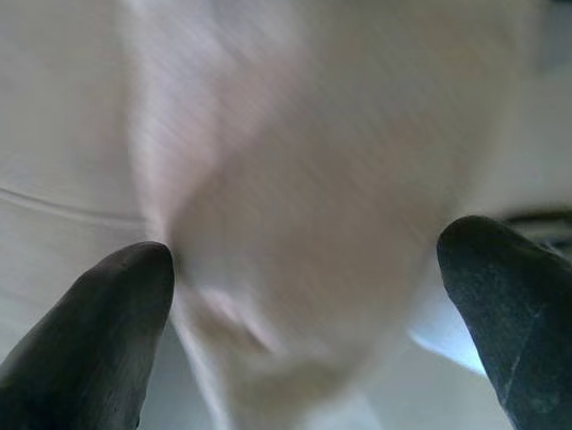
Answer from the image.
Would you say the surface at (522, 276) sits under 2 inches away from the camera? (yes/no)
no

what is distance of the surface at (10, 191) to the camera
About 23.2 centimetres from the camera.

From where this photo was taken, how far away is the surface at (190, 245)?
That's 10.3 centimetres.

